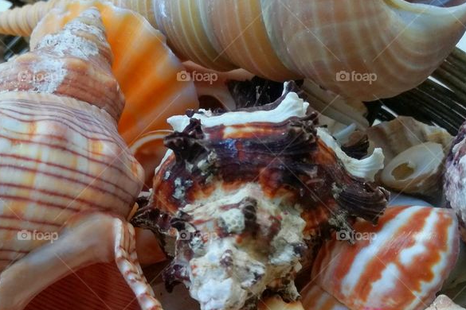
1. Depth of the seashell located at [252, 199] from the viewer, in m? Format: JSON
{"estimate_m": 0.198}
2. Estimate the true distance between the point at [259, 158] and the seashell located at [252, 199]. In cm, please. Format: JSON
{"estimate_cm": 1.0}
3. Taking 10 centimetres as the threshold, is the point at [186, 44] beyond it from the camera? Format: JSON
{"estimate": true}
